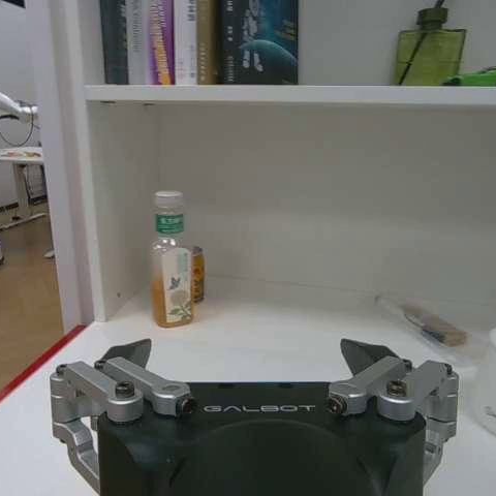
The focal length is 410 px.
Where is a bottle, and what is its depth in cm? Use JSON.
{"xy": [173, 304], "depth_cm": 60.5}
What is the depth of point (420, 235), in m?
0.70
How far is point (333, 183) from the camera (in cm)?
71.3
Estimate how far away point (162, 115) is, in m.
0.75
